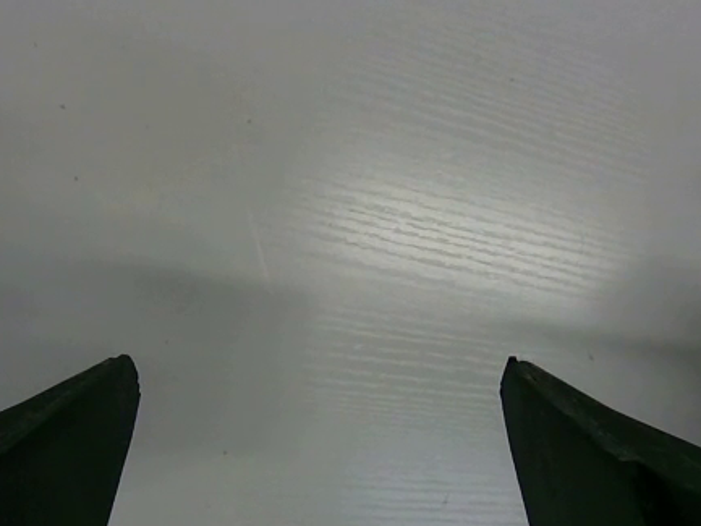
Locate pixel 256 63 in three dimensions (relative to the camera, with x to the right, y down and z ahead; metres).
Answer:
(-0.035, -0.074, 0.239)

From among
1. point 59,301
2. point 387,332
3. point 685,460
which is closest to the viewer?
point 685,460

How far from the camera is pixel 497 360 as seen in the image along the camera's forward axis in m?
0.273

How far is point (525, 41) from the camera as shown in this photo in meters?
0.263

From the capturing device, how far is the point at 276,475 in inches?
9.99

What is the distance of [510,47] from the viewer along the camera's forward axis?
0.860 feet

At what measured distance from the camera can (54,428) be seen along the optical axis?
0.347 feet

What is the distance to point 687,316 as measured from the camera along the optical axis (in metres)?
0.294

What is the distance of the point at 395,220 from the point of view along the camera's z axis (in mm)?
257

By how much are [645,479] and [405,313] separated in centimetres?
18.2

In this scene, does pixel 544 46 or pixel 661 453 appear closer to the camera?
pixel 661 453

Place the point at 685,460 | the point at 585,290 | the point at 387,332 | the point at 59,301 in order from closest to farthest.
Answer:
the point at 685,460 → the point at 59,301 → the point at 387,332 → the point at 585,290

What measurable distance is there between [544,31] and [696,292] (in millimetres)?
139

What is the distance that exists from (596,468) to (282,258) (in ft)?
0.554

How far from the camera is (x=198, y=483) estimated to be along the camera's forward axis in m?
0.246

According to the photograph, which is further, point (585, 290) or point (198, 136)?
point (585, 290)

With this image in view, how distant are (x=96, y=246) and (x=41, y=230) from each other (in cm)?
1.9

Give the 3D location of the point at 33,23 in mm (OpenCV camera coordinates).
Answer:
(-109, -82, 220)

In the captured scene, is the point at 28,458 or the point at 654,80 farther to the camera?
the point at 654,80

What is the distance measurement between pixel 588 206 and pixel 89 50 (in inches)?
8.18

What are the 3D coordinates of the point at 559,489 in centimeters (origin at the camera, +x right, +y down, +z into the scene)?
(3.7, 4.0, 11.1)

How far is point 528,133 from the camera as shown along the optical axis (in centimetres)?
26.7

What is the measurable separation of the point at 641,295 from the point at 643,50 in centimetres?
10.7
